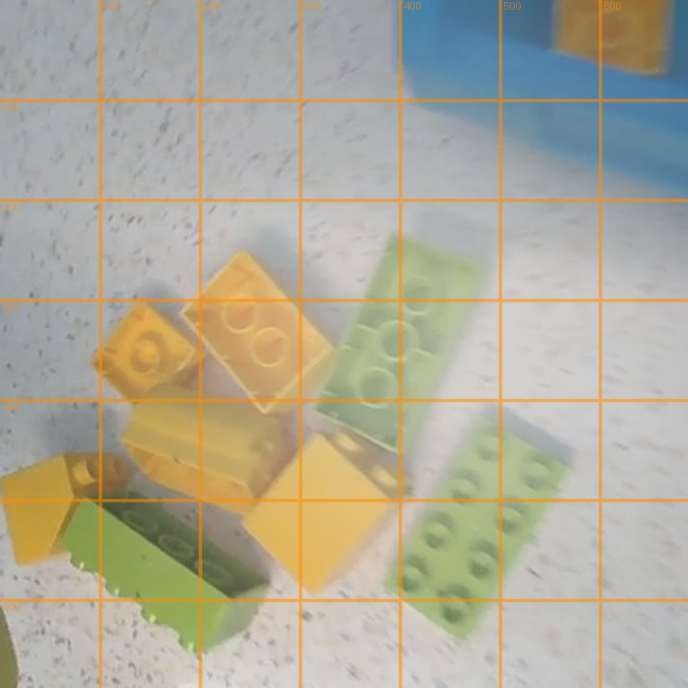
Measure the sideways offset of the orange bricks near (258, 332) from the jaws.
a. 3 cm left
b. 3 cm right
a
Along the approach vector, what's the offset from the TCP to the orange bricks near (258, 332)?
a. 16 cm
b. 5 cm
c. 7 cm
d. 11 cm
a
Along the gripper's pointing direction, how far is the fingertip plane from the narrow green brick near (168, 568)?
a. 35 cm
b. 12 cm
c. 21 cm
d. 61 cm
b
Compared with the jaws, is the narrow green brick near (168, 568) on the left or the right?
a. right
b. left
b
